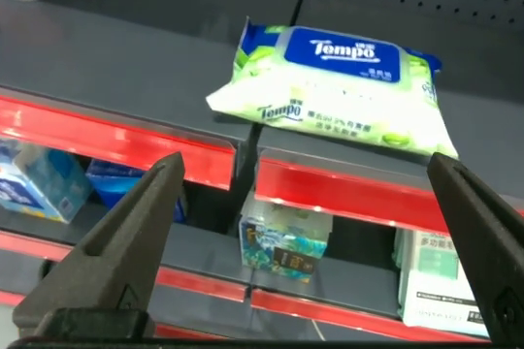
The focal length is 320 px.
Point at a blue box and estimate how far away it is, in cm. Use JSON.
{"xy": [30, 174], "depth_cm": 51.9}
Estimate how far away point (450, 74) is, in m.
0.359
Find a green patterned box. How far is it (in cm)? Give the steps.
Location: (284, 232)
Endpoints: (239, 227), (324, 250)
Size in pixels = sqrt((324 - 239)**2 + (250 - 227)**2) = 88 px
Real size ~ 13.3 cm
Distance from the camera = focal length * real size / size in pixels = 320 * 13.3 / 88 = 48.4 cm
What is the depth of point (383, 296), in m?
0.599
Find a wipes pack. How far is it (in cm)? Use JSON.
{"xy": [323, 82], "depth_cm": 24.8}
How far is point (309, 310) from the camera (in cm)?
60.4
